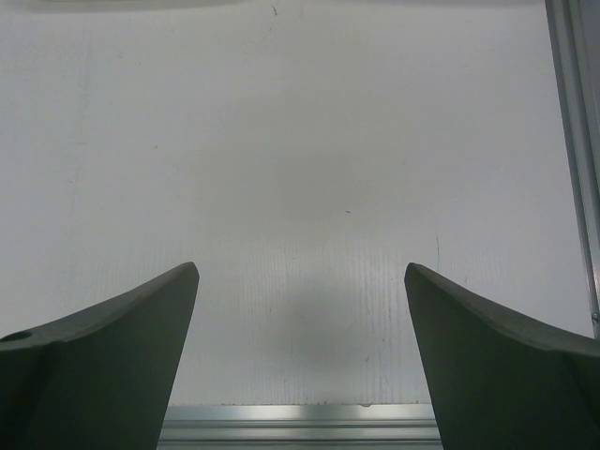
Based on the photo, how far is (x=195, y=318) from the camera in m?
0.356

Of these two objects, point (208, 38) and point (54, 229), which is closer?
point (54, 229)

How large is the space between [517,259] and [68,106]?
1.654 feet

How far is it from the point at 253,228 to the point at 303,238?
0.169 feet

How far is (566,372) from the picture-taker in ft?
0.189

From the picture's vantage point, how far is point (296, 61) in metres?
0.399

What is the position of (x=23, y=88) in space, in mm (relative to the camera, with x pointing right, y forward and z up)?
(-324, 409, 154)

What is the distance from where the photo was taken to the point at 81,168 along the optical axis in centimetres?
38.8

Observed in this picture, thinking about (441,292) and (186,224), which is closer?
(441,292)

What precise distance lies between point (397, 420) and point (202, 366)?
0.192 meters

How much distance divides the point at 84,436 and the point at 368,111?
369 mm

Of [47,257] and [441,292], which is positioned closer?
[441,292]

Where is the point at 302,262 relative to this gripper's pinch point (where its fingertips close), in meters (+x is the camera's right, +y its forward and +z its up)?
(-0.002, 0.211, -0.020)

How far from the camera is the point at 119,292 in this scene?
362mm

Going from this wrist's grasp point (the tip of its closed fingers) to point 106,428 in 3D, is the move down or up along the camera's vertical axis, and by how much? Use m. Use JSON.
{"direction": "down", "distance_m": 0.029}

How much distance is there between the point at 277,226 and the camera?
0.367 meters

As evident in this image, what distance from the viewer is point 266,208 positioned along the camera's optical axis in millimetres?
371

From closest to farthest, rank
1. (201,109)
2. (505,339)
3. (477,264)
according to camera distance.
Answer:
(505,339) → (477,264) → (201,109)

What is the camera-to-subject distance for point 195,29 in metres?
0.412

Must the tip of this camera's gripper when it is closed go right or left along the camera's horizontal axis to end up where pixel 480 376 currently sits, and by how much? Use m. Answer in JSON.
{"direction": "right", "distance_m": 0.042}

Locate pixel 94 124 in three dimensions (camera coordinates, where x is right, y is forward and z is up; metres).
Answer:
(-0.235, 0.397, 0.110)

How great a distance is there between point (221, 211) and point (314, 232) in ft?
0.321

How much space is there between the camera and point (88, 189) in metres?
0.383

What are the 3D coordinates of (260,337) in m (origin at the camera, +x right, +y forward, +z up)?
(-0.045, 0.350, -0.110)

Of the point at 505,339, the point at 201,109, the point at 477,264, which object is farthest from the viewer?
the point at 201,109

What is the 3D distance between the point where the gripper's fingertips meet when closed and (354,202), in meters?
0.228

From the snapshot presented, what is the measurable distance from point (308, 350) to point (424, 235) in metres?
0.158
